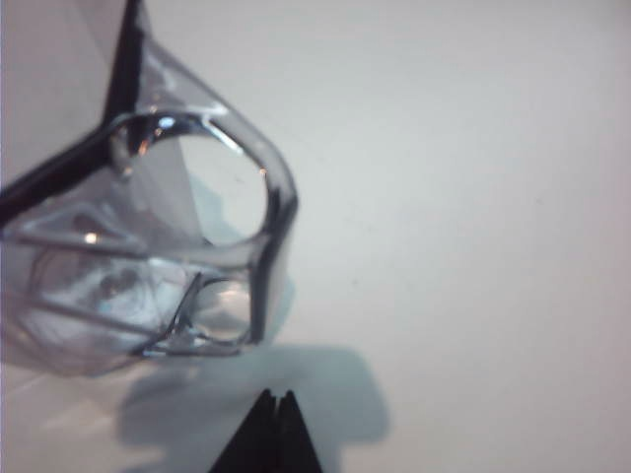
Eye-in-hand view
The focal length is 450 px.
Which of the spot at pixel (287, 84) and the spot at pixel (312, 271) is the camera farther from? The spot at pixel (287, 84) is farther.
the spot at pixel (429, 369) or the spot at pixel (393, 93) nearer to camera The spot at pixel (429, 369) is closest.
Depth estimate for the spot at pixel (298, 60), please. The spot at pixel (298, 60) sits about 220 mm away.
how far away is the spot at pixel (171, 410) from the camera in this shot Its depth is about 146 mm.
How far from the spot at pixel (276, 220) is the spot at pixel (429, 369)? I'd say 80 mm.
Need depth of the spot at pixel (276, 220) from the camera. Roughly 179 mm.
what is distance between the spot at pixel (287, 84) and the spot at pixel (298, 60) Around 17 mm.
